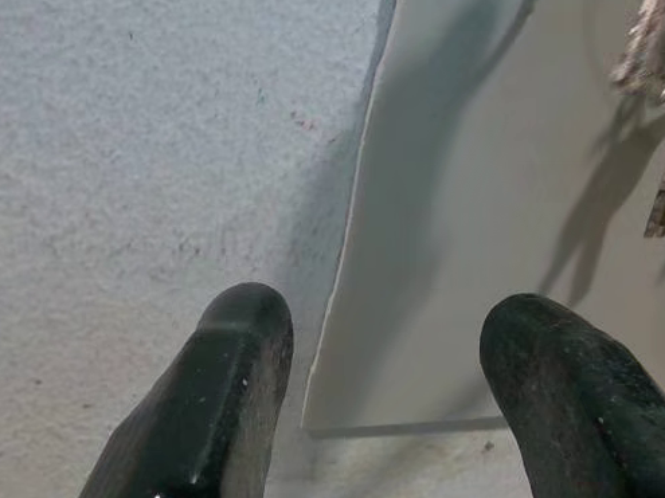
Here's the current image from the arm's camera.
farther from camera (point (458, 65) vs point (528, 341)): Point (458, 65).
farther from camera (point (380, 310) vs point (133, 298)): Point (380, 310).
viewer distance to point (180, 320): 15.9 cm.
point (539, 109) distance from viewpoint: 16.3 cm.
measured depth of point (597, 4): 15.4 cm.
